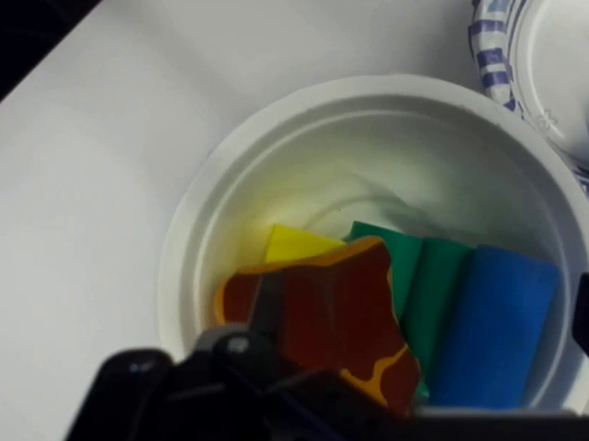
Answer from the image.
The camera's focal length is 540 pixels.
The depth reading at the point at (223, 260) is 19.4 centimeters.
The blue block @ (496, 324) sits 19.9 centimeters from the camera.
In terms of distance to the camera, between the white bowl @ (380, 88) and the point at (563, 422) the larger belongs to the white bowl @ (380, 88).
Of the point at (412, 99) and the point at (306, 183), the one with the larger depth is the point at (306, 183).
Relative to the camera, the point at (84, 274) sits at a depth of 24.1 centimeters.
